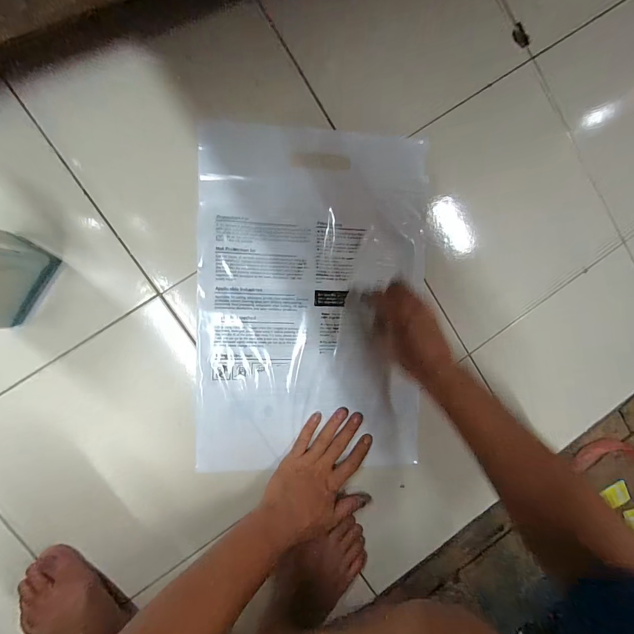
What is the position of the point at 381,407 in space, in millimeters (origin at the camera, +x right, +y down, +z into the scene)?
(89, 124, 472)

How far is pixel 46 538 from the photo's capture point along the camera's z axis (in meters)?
0.424

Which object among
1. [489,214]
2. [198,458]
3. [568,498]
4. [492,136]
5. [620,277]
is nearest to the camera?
[568,498]

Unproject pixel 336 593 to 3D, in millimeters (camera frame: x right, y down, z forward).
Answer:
(25, 354, 440)

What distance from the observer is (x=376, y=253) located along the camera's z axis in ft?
1.508

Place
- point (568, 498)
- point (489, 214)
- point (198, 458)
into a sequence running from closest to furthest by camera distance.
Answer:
point (568, 498), point (198, 458), point (489, 214)

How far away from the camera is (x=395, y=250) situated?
0.463 meters

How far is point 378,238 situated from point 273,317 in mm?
175

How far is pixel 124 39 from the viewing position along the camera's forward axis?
1.364 ft

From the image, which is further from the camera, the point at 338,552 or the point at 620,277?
the point at 620,277

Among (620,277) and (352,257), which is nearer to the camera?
(352,257)

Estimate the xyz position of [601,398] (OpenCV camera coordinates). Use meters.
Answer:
(0.446, 0.128, 0.538)

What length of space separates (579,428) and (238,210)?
1.971ft

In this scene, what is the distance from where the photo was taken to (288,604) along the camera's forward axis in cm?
40.9

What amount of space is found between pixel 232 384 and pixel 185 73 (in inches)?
16.03

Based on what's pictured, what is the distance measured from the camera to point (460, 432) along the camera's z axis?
34.9 cm

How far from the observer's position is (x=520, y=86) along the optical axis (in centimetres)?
51.8

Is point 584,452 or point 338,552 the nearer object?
point 338,552

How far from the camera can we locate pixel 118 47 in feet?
1.368

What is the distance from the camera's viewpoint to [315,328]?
45.4 cm

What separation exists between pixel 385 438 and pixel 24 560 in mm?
472

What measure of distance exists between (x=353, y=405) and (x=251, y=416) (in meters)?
0.138

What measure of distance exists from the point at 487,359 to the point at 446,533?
0.270 metres
